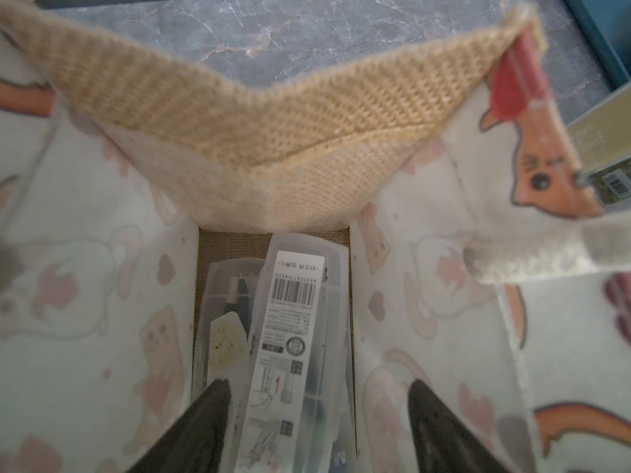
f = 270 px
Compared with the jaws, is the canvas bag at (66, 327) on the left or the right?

Left.

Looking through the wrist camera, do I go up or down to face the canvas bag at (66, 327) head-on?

Up.

